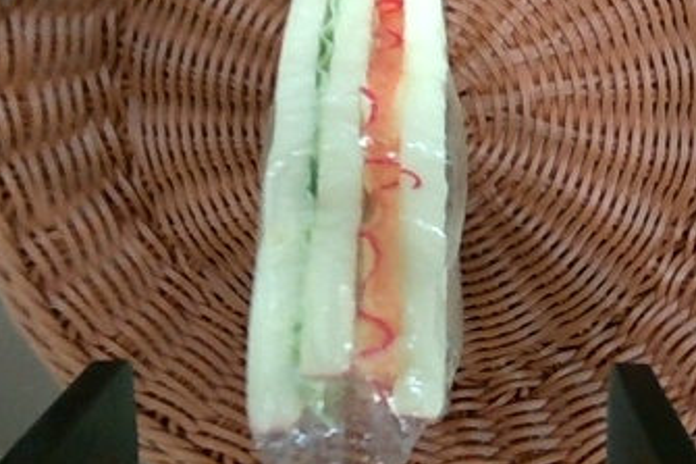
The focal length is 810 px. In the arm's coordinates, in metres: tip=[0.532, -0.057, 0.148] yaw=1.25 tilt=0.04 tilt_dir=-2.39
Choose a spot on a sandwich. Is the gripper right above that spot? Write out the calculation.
Sandwich: pixel (358, 211)
Going straight down, the gripper lands at: (391, 316)
Offset right in the image ≈ -0.009 m
Offset up in the image ≈ 0.022 m
Image right, in the arm's axes = (cos(yaw), sin(yaw)) = (cos(1.25), sin(1.25)) = (0.315, 0.949)
Image up, in the arm's axes = (-sin(yaw), cos(yaw)) = (-0.949, 0.315)
Move = offset right × image right + offset up × image up = -0.009 × (0.315, 0.949) + 0.022 × (-0.949, 0.315) = (-0.024, -0.002) m
Goal = tip + move = (0.532, -0.057) + (-0.024, -0.002) = (0.508, -0.059) m
Distance to move = √((-0.024)² + (-0.002)²) = 0.024 m
Lined up (within 0.02 m)? 0.024 ≥ 0.02, so no
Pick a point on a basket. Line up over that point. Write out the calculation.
Basket: pixel (663, 23)
Going straight down, the gripper lands at: (391, 316)
Offset right in the image ≈ 0.086 m
Offset up in the image ≈ 0.067 m
Image right, in the arm's axes = (cos(yaw), sin(yaw)) = (cos(1.25), sin(1.25)) = (0.315, 0.949)
Image up, in the arm's axes = (-sin(yaw), cos(yaw)) = (-0.949, 0.315)
Move = offset right × image right + offset up × image up = 0.086 × (0.315, 0.949) + 0.067 × (-0.949, 0.315) = (-0.036, 0.103) m
Goal = tip + move = (0.532, -0.057) + (-0.036, 0.103) = (0.496, 0.046) m
Distance to move = √((-0.036)² + 0.103²) = 0.109 m
Already lined up (within 0.02 m)? 0.109 ≥ 0.02, so no
